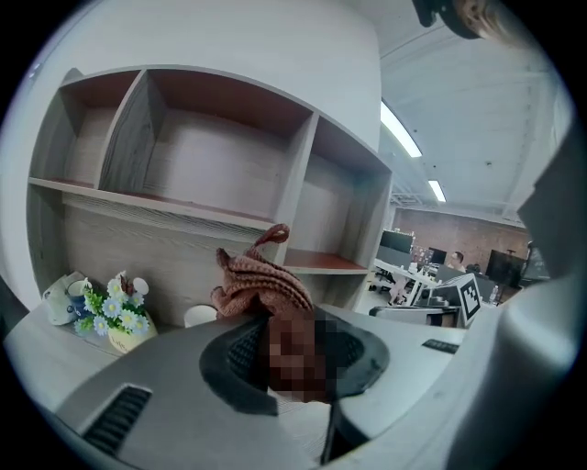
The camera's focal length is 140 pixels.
Operator: For the spot at column 390, row 278 and the spot at column 221, row 139, whose distance to the camera is larger? Reply in plain English.
Robot: Of the spot at column 390, row 278 and the spot at column 221, row 139, the one sitting further away is the spot at column 390, row 278.
Operator: Estimate how far the spot at column 415, row 227 lies from the spot at column 288, row 297 in the physical scene. Reply in plain English.
Robot: Measured point to point, the spot at column 288, row 297 and the spot at column 415, row 227 are 199.1in apart.
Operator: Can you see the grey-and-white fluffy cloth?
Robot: no
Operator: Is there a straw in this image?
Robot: no
Operator: Find the cloth and give the pixel. (Use 'can't see it' if it's out of view.)
Robot: column 259, row 287
